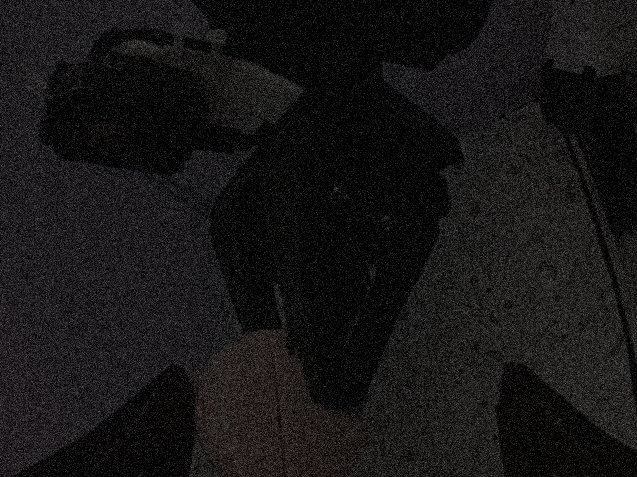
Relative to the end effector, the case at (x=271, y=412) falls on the left.
